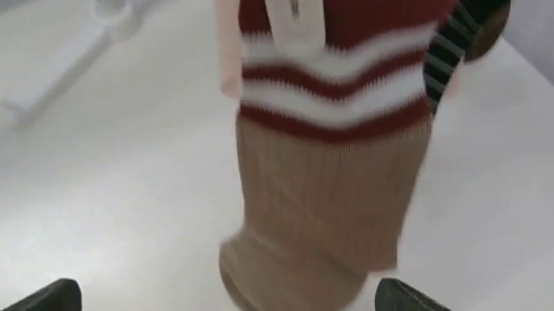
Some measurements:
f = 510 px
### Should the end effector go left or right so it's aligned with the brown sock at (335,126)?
Right

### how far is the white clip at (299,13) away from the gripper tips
Around 8.3 centimetres

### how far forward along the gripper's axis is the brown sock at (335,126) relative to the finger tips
Around 6.1 centimetres

